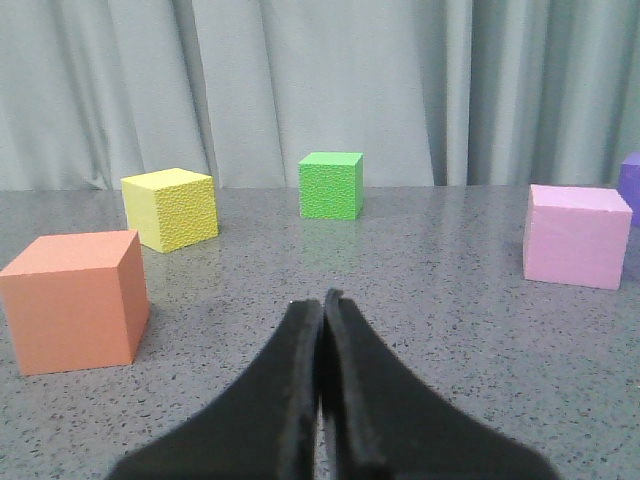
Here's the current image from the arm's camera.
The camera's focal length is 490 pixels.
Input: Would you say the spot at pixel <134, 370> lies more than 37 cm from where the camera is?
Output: nope
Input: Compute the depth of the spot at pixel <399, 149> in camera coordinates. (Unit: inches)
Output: 24.8 in
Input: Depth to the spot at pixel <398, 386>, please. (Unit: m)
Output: 0.078 m
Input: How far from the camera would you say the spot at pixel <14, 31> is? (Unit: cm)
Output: 60.2 cm
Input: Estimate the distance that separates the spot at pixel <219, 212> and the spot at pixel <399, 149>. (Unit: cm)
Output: 24.3 cm
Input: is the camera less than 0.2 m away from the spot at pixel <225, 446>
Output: yep
